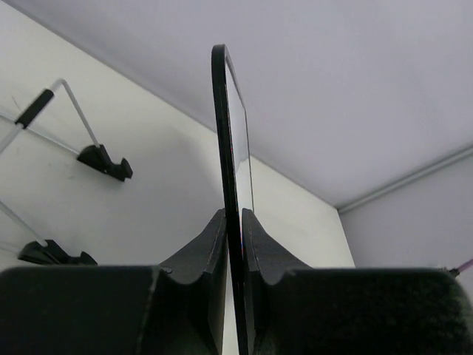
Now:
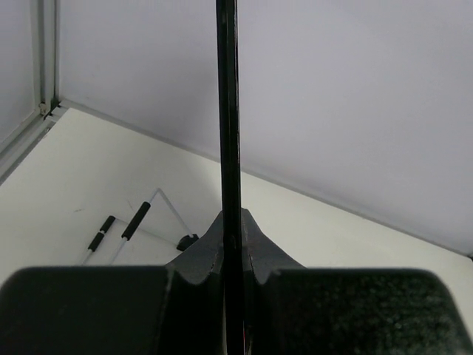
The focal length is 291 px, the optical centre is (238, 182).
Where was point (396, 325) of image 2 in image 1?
on the gripper
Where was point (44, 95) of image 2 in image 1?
out of view
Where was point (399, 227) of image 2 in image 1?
[292, 177]
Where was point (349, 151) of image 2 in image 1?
[265, 95]
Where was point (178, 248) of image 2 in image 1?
[80, 159]
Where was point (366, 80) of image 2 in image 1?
[294, 24]
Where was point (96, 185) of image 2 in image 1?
out of view
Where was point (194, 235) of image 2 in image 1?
[101, 146]
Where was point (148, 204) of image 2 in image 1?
[51, 93]
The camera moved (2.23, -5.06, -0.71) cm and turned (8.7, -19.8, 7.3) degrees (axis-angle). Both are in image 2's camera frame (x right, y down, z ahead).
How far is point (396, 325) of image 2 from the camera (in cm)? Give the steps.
Same point in image 1: it moves with the camera, so can't triangulate
Depth by eye ~ 3.0 cm
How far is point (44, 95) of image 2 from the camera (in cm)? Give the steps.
Same point in image 1: out of view, so can't triangulate
Depth by eye ~ 54.5 cm
